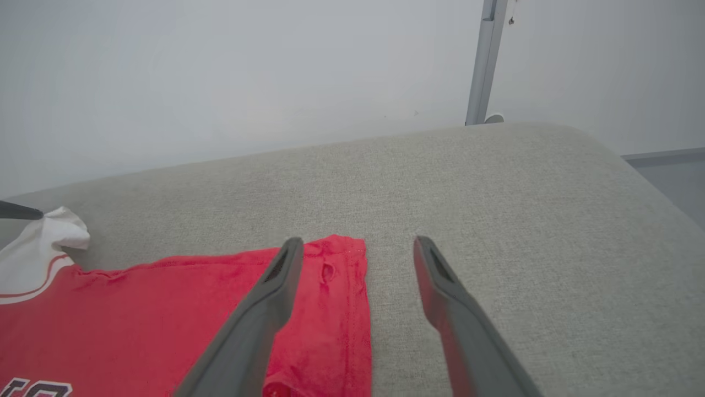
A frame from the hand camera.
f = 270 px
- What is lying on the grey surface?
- A red garment with white trim is lying on the grey surface.
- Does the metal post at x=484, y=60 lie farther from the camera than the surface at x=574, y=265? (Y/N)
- Y
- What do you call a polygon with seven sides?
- A heptagon
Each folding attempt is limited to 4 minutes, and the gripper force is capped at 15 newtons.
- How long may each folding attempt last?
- Each folding attempt may last up to 4 minutes.
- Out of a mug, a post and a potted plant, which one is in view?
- Post
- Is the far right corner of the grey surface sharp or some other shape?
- Gently rounded
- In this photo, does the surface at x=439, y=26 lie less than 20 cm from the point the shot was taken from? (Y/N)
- N
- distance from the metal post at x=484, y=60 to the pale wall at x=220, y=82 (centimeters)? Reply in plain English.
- A string stretched from the metal post at x=484, y=60 to the pale wall at x=220, y=82 would measure 48.9 cm.
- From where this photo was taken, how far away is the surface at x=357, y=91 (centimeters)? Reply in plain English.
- Measured from the camera, the surface at x=357, y=91 is 51.5 cm away.
